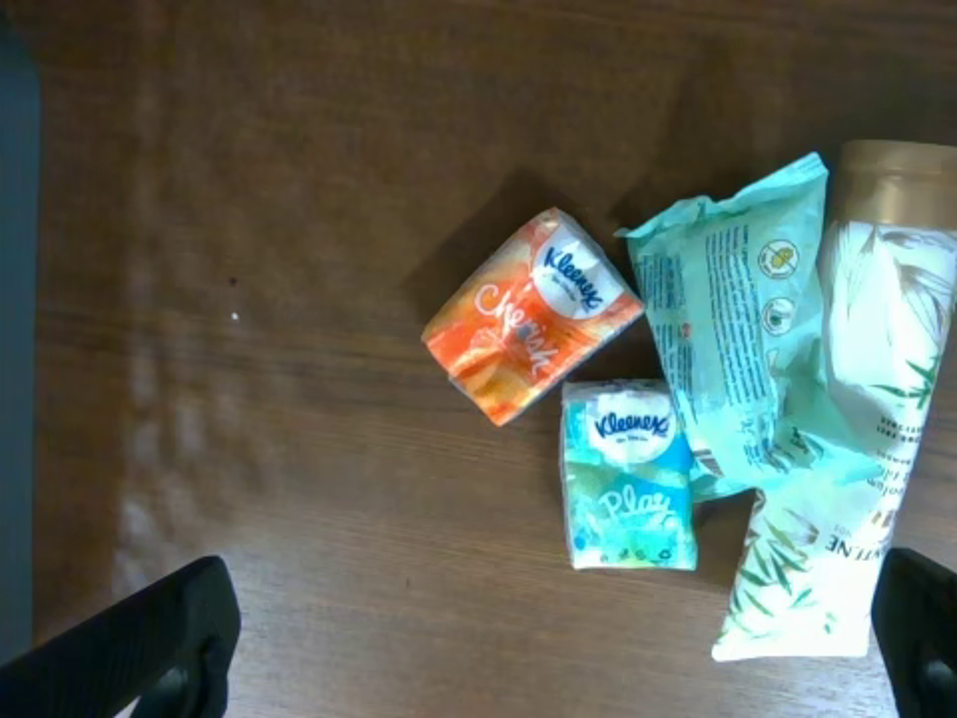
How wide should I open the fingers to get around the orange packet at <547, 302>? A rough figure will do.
5 cm

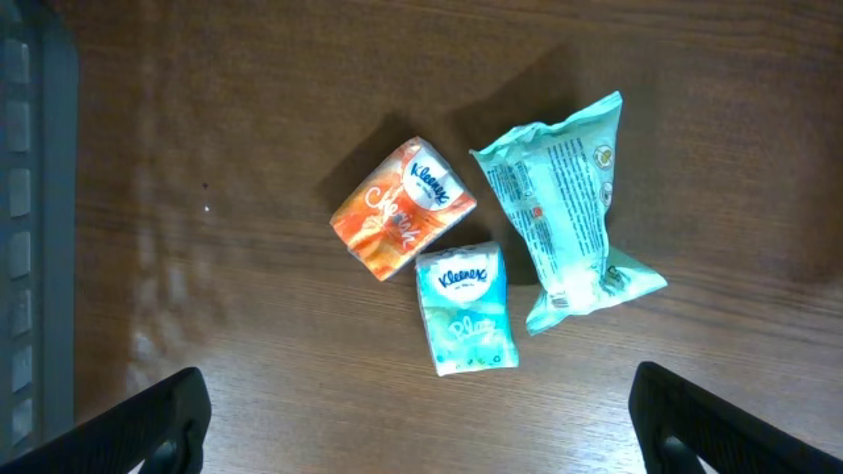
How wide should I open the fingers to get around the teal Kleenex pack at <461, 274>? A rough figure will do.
5 cm

